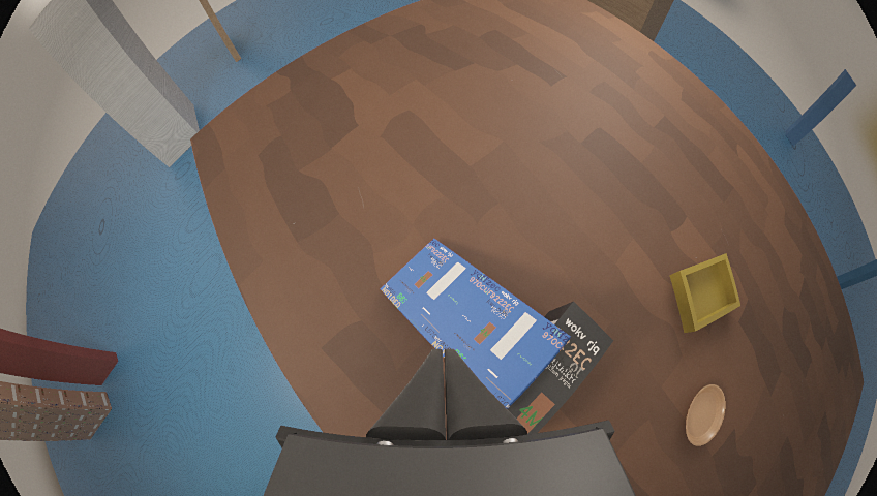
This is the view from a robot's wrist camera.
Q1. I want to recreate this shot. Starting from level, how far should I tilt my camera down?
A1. 71 deg

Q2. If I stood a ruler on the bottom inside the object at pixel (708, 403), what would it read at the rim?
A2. 8mm

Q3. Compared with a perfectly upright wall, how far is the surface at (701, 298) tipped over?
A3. 90 deg

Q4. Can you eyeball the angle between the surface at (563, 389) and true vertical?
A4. 90 deg

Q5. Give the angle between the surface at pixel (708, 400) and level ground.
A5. 1 deg

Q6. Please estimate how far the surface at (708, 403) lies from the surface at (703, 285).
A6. 133mm

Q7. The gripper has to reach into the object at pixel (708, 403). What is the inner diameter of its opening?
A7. 65mm

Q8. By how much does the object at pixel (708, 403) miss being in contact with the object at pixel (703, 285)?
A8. 65mm

